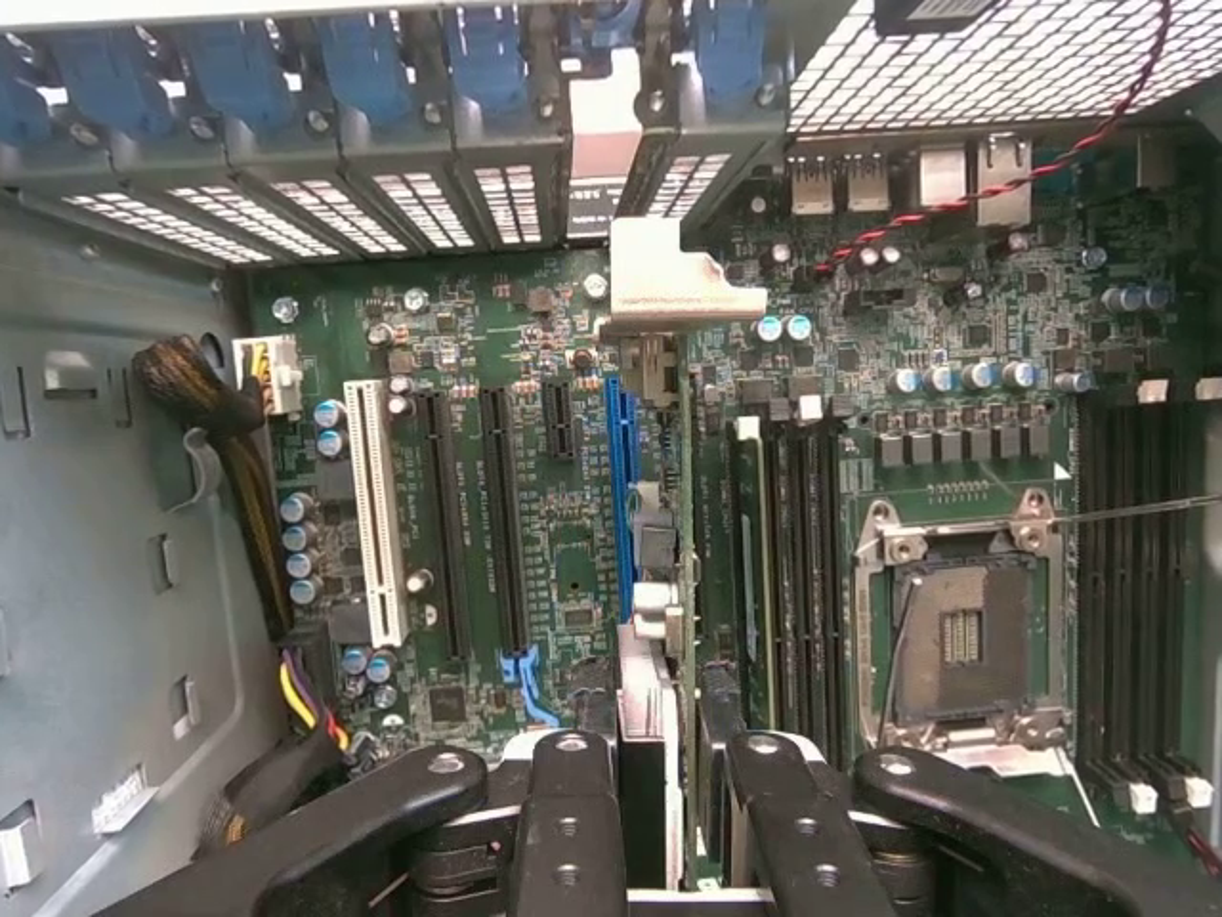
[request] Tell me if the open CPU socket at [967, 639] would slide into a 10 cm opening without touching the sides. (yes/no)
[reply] yes
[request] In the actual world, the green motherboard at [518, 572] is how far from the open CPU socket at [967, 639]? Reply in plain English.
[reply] That's roughly 16.0 cm.
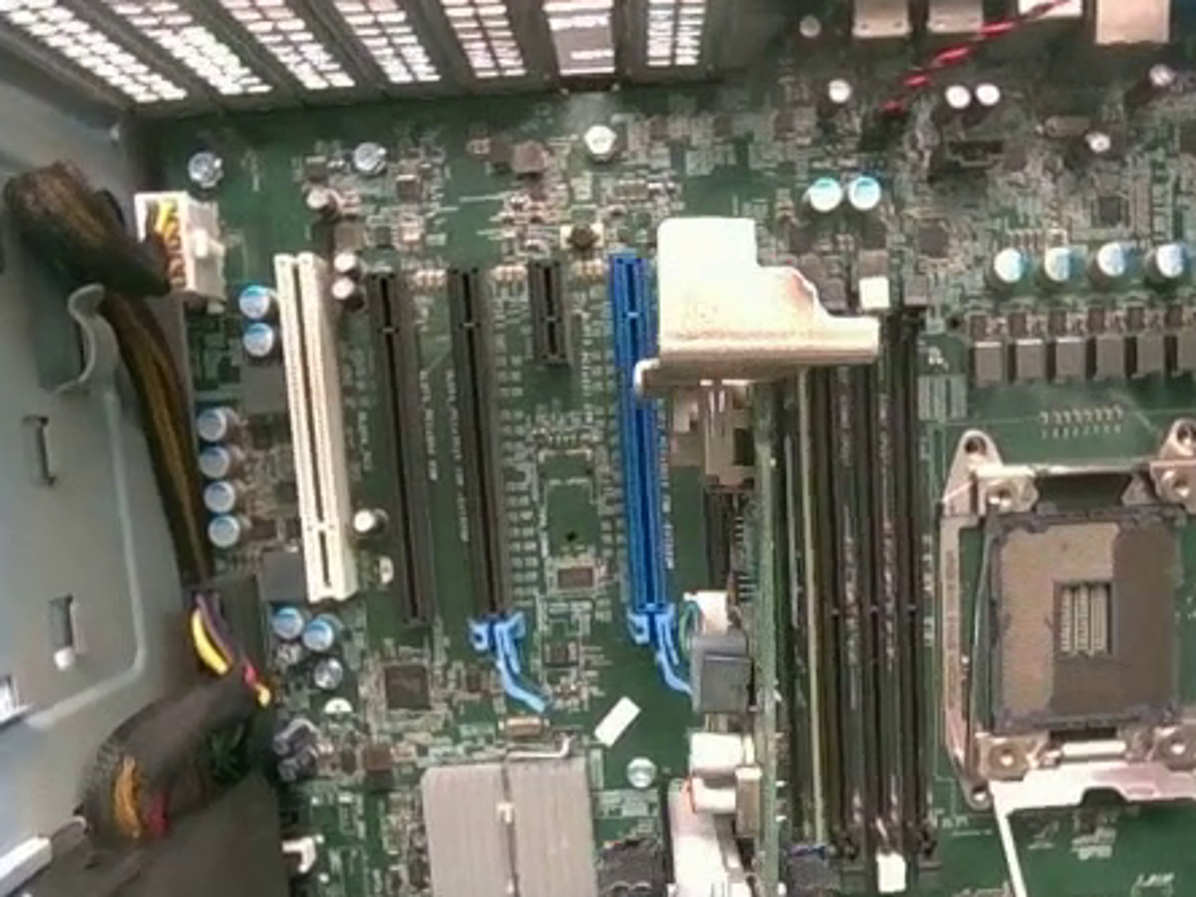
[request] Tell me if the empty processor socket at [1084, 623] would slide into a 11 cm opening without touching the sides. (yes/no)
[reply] yes
